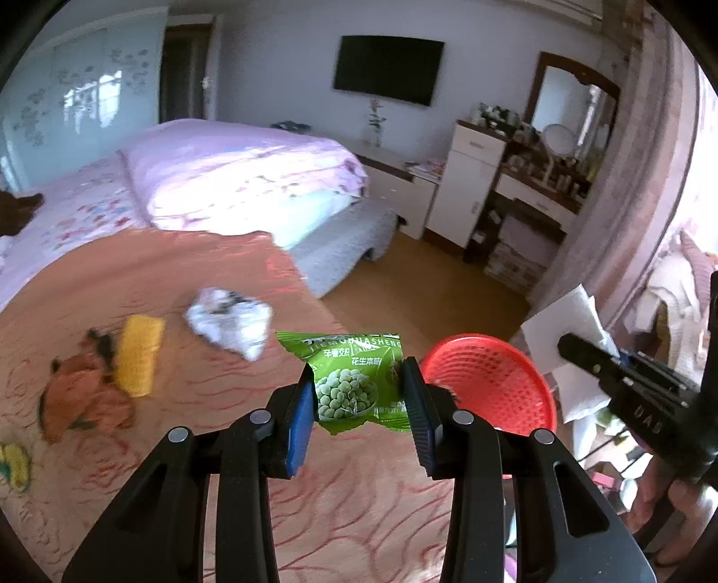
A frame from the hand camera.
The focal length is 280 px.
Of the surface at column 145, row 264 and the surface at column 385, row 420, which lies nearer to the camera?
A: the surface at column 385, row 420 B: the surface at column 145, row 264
A

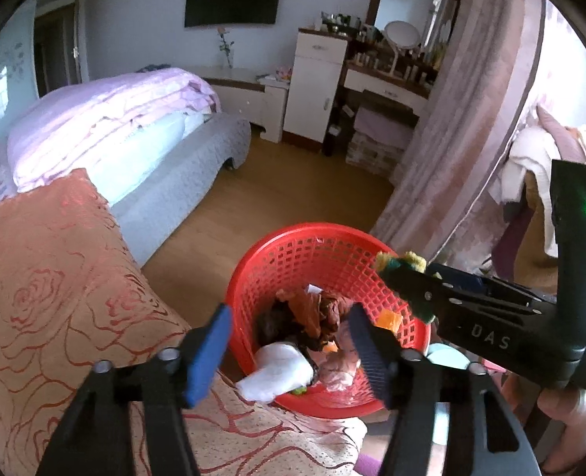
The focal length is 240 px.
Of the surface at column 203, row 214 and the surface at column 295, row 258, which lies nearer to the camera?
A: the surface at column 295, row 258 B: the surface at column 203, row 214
A

